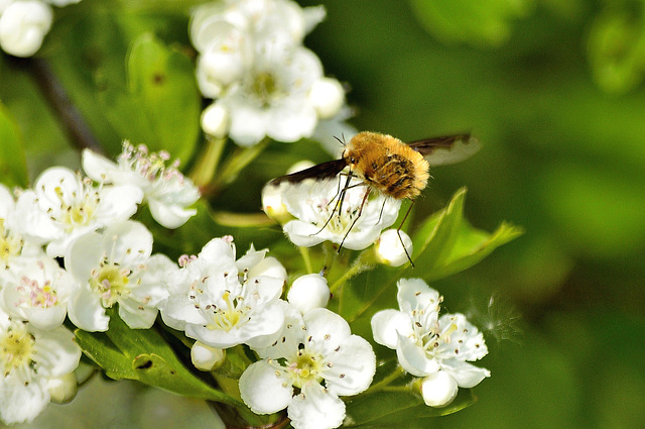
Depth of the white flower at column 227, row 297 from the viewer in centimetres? around 12 cm
